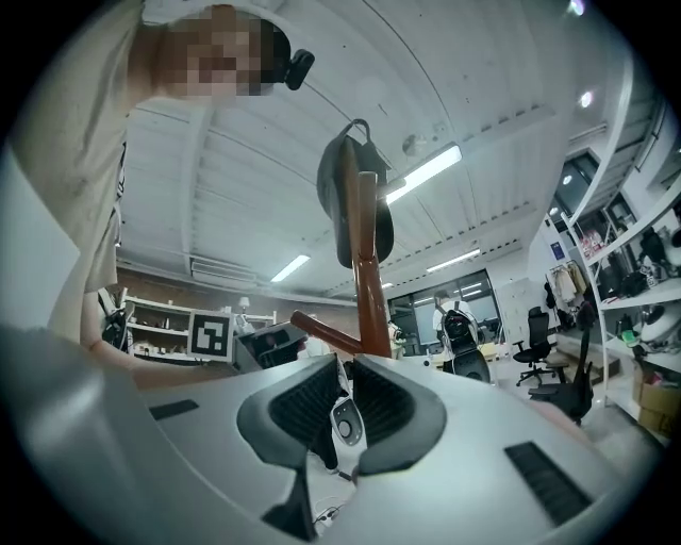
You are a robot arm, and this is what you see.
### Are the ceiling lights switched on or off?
The ceiling lights are switched on.

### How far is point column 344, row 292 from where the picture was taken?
193.4 inches

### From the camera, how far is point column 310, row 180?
62.0 inches

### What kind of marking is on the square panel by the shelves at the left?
a black and white blocky marker pattern

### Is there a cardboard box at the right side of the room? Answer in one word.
Yes

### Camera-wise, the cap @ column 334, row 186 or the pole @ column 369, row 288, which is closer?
The pole

